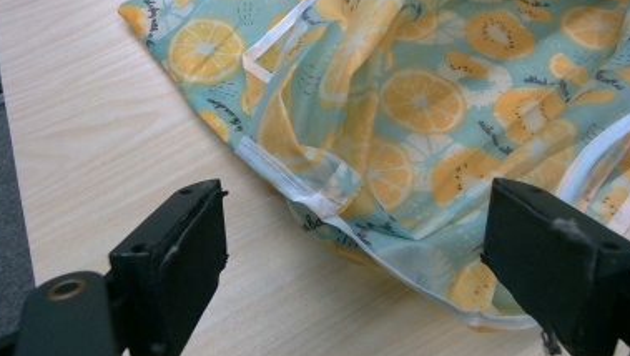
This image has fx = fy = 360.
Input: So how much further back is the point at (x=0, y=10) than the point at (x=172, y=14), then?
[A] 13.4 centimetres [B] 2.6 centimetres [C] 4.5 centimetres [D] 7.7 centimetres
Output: C
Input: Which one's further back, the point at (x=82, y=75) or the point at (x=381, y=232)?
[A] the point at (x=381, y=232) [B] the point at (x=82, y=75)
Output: B
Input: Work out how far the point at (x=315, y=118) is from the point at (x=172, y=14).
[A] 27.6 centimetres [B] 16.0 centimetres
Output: B
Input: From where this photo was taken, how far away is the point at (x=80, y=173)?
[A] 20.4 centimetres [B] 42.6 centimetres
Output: A
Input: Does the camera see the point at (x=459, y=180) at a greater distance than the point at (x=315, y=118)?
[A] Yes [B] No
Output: A
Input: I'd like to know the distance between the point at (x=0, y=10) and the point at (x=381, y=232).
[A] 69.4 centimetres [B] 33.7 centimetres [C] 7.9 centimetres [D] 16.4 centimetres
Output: B
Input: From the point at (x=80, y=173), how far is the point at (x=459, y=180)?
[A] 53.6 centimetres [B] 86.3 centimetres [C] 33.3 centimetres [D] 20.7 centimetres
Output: D
